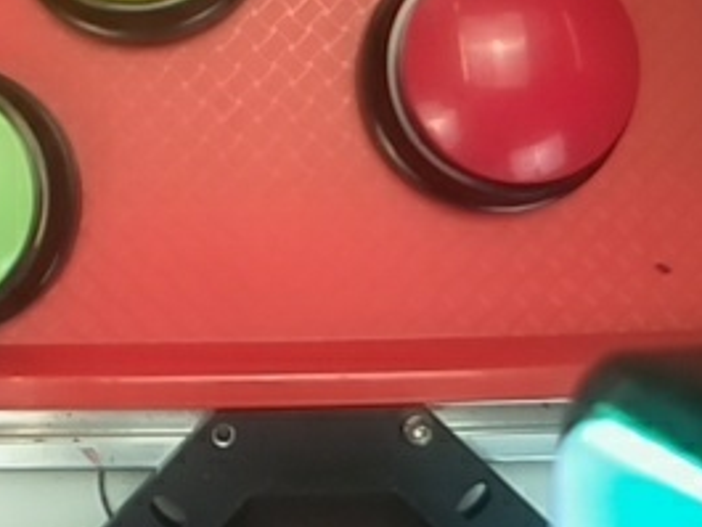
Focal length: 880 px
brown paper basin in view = No.
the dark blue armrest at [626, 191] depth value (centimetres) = Not visible.
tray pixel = [237, 327]
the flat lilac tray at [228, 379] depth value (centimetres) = No flat lilac tray visible.
